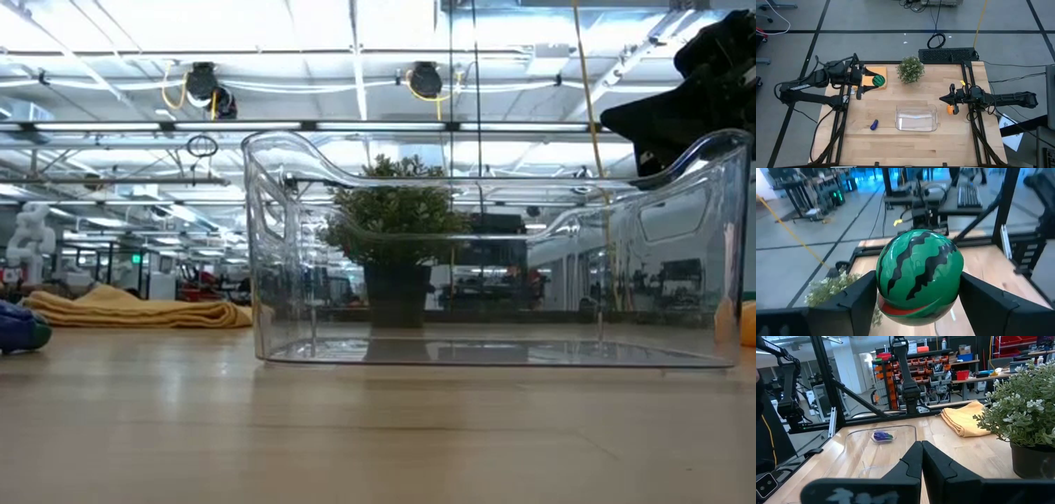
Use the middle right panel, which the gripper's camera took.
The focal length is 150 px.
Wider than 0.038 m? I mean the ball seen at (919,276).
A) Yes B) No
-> A) Yes
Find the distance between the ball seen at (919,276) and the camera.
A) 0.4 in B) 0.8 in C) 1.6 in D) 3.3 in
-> D) 3.3 in
